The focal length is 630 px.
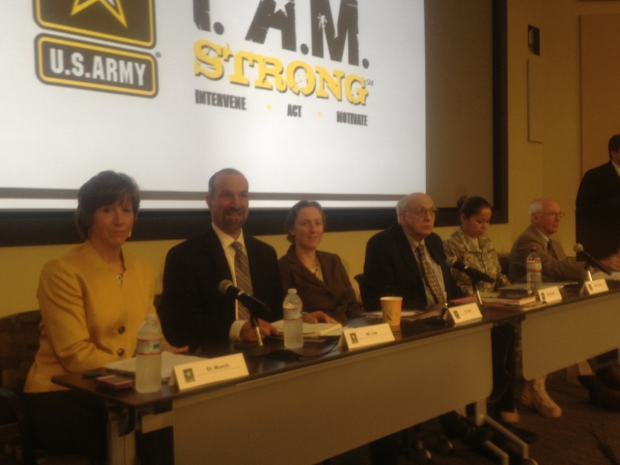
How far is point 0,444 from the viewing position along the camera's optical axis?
1.92m

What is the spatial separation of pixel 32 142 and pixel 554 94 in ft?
16.8

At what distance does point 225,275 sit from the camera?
8.09ft

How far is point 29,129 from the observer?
2.73 metres

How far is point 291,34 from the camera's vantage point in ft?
12.4

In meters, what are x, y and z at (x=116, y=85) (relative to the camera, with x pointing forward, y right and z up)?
(3.00, -0.92, 0.70)

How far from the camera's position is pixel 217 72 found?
11.2ft

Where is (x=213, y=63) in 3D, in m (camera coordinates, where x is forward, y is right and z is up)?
(3.40, -0.52, 0.91)

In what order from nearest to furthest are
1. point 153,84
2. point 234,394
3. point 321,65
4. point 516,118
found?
point 234,394 → point 153,84 → point 321,65 → point 516,118

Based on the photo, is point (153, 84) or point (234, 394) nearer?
point (234, 394)

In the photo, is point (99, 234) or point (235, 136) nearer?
point (99, 234)

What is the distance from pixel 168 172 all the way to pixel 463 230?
5.45 ft

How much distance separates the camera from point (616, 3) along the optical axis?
6187 millimetres

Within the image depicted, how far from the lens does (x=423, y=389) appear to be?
7.30ft

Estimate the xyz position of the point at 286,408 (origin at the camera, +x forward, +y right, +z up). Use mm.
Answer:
(1775, -67, -501)

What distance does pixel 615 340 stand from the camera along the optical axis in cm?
329

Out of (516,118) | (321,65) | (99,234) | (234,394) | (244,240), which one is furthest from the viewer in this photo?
(516,118)

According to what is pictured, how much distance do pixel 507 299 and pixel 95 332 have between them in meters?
1.74

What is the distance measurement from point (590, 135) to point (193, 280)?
5.05m

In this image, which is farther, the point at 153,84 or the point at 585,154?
the point at 585,154

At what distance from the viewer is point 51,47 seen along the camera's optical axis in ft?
9.15

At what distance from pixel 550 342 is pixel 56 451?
2.05 m

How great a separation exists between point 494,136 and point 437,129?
2.85ft
